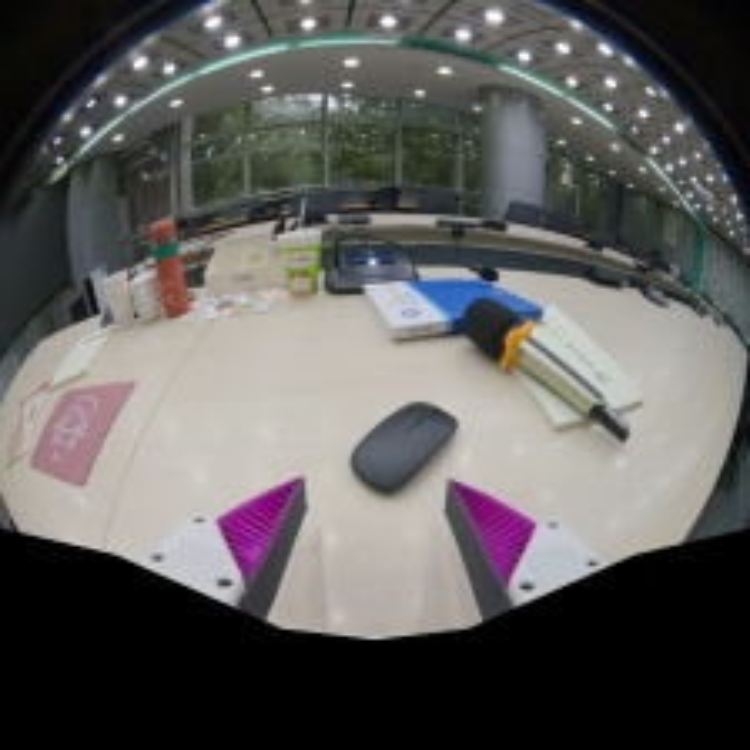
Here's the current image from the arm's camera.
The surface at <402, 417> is 2 cm above the work surface.
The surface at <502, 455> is 0 cm above the work surface.
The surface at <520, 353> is 4 cm above the work surface.
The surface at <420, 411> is 2 cm above the work surface.
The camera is 21 cm above the work surface.
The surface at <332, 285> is 2 cm above the work surface.
